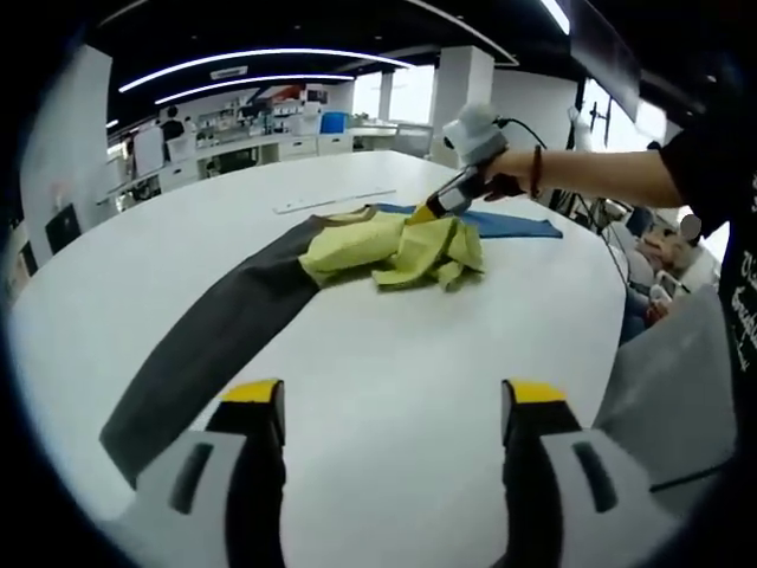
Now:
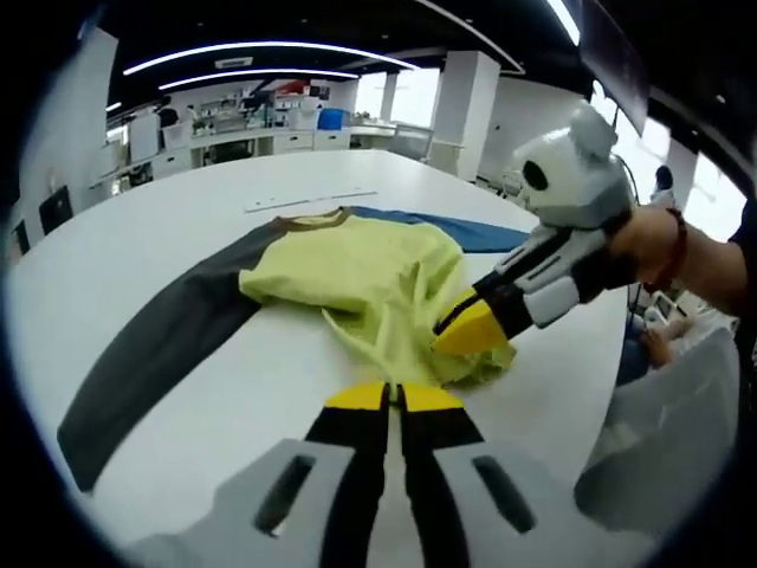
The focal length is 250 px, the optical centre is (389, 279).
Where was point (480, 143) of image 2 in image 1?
hidden
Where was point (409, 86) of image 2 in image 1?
[406, 85]
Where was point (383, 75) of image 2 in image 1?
[379, 75]
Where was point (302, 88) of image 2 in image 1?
[298, 93]
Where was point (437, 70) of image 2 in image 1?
[431, 67]
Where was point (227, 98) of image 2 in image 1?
[225, 108]
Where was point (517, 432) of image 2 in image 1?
[543, 374]
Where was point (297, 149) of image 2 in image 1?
[302, 154]
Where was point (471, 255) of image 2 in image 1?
[487, 240]
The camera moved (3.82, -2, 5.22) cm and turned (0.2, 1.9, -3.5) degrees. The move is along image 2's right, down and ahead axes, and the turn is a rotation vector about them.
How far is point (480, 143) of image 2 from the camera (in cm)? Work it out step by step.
In image 1: hidden, so can't triangulate
Estimated depth ≈ 394.2 cm
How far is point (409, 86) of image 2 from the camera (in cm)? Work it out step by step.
In image 1: (406, 85)
Lens distortion: too large to triangulate
Estimated depth ≈ 472.8 cm
